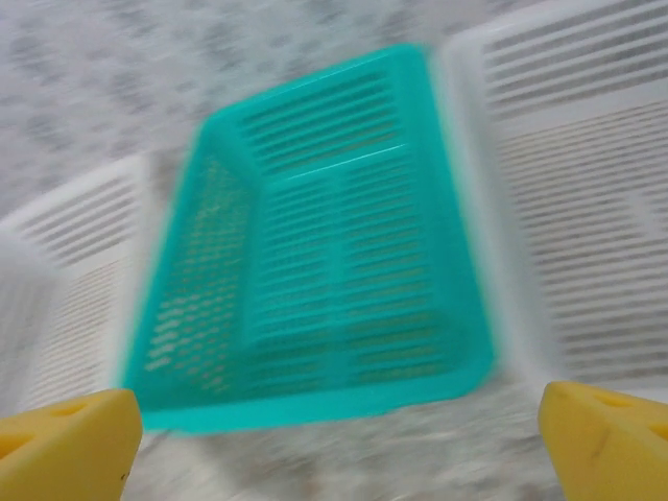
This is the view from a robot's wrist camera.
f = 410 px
Are my finger tips less than 6.2 inches off from the teal basket at <314, 294>?
Answer:
no
The white basket at <555, 88> is how far from the camera? A rough figure will do. Reply in plain English.
Answer:
The picture puts the white basket at <555, 88> at a depth of 15 inches.
Compute the lateral displacement of the white basket at <555, 88> from the center of the fingertips. A rough figure will do. Reply in plain English.
Answer:
The lateral shift required before the jaws line up with the white basket at <555, 88> is 8 inches right.
